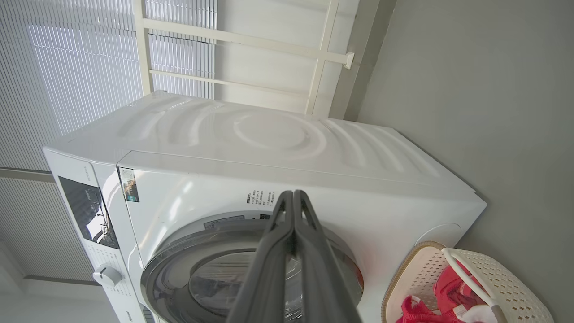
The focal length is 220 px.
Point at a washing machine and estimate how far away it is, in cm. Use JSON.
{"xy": [174, 172], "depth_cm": 35.7}
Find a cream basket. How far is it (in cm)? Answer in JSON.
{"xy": [517, 306], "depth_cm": 28.3}
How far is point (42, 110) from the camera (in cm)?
118.5
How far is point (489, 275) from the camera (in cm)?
33.2
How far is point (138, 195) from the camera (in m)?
0.37
